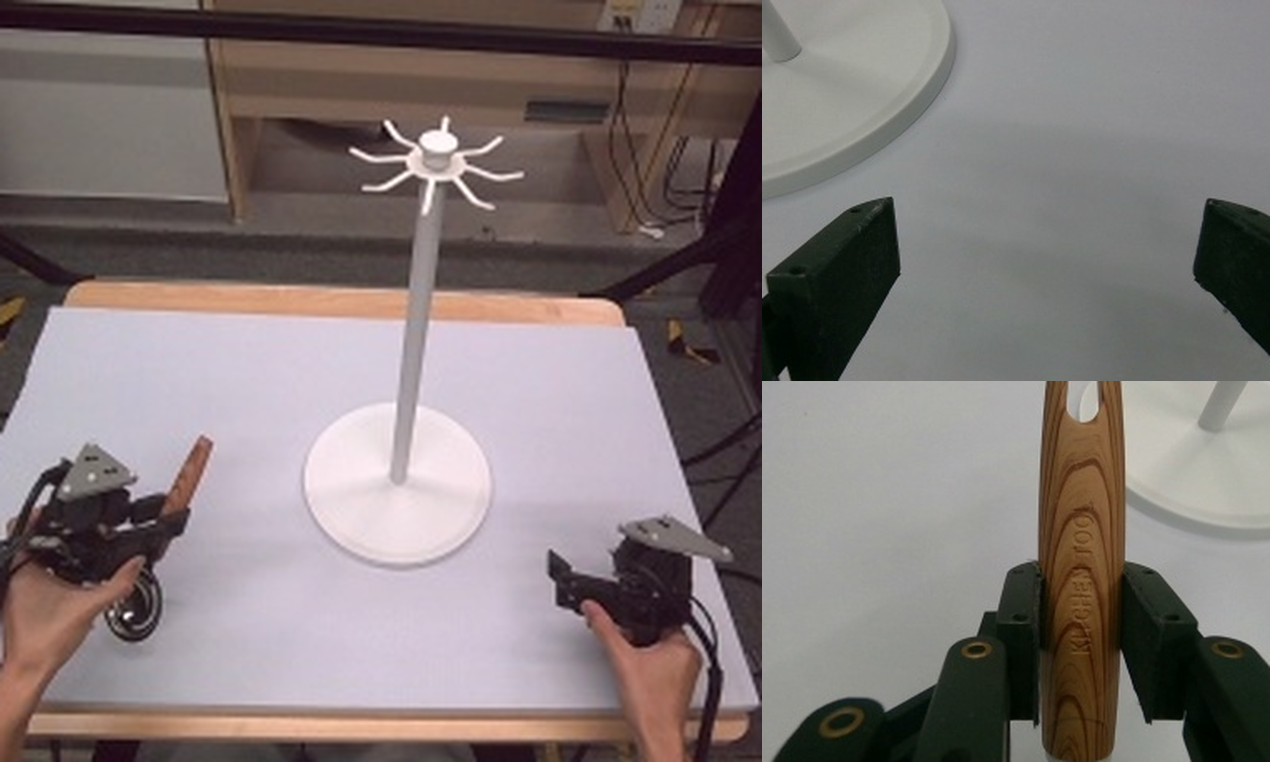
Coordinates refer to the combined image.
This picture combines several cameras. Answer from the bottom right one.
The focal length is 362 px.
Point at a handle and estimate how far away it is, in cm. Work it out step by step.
Pixel: (1082, 580)
Endpoints: (1041, 572), (1122, 572)
Size in pixels = 1122 - 1041 = 81 px
True size ≈ 2.2 cm
Distance from the camera = focal length * true size / size in pixels = 362 * 2.2 / 81 = 9.8 cm
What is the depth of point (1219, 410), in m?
0.267
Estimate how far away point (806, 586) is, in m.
0.210
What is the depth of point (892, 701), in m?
0.178
